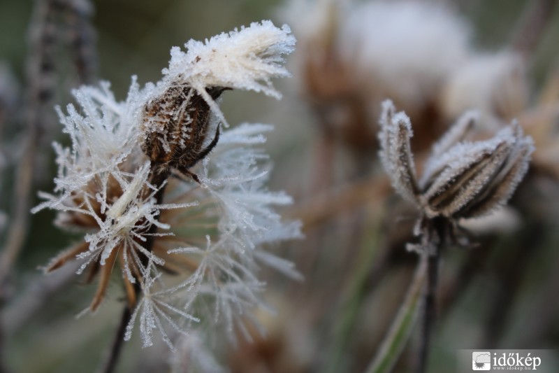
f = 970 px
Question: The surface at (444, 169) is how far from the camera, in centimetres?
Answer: 13.3 cm.

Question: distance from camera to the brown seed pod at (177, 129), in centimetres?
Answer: 12.2 cm.

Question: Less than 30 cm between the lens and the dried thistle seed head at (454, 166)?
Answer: Yep.

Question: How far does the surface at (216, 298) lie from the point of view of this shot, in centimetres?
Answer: 14.0 cm.

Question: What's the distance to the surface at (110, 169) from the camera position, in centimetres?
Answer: 12.8 cm.

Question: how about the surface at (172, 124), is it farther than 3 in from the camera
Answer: Yep.

